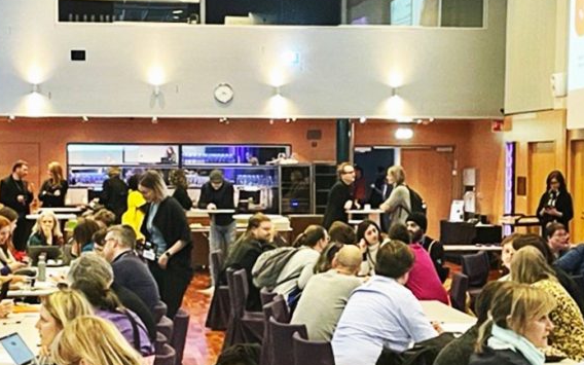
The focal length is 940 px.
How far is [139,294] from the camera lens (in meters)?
6.20

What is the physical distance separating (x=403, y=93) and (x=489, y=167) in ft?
7.08

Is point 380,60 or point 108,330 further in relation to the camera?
point 380,60

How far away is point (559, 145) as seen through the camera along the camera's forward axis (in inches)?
544

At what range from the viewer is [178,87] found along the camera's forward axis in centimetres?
1516

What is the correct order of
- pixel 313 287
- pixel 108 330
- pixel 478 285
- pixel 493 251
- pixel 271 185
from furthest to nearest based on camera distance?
pixel 271 185, pixel 493 251, pixel 478 285, pixel 313 287, pixel 108 330

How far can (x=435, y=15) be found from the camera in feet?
51.7

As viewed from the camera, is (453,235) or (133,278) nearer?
(133,278)

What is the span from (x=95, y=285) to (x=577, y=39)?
918 centimetres

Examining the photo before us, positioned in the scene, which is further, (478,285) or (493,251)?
(493,251)

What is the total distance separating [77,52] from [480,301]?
451 inches

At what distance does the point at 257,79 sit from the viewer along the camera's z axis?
50.4ft

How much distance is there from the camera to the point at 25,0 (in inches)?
578

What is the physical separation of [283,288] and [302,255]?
30 centimetres

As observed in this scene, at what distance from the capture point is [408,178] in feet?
58.1

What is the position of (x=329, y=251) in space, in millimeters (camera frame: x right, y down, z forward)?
(262, 485, 6666)

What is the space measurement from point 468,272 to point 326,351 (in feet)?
16.5

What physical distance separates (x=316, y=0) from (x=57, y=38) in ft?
14.2

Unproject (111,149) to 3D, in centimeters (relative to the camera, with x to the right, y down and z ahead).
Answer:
(-317, -58, 1644)

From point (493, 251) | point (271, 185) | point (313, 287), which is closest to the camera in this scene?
point (313, 287)

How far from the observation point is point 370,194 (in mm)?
17153

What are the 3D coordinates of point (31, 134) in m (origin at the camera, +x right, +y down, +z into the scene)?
(-4.58, -0.85, 16.36)

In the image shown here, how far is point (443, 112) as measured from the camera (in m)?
15.8
